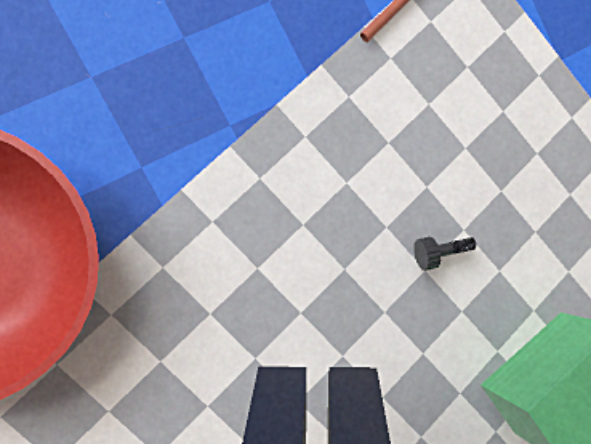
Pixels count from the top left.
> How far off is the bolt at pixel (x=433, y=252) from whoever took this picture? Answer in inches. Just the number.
7.8
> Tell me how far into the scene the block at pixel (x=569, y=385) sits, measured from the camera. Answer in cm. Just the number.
18.3
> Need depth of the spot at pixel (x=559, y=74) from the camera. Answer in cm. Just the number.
22.6
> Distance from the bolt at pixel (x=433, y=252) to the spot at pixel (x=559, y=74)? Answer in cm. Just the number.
11.5
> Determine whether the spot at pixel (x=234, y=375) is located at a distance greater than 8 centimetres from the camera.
Yep
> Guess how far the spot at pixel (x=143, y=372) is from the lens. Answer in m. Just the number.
0.192
